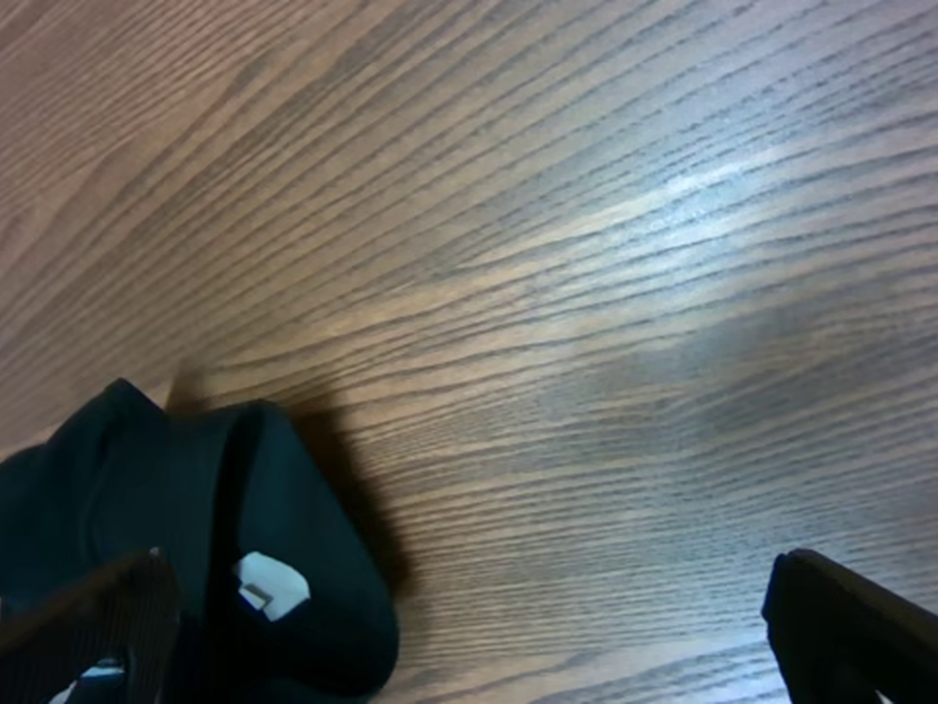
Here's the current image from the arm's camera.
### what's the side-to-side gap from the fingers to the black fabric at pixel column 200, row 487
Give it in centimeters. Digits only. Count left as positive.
11.5

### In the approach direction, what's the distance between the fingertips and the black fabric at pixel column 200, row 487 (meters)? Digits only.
0.145

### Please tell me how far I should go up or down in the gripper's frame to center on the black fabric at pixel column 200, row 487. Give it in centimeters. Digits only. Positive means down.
9.2

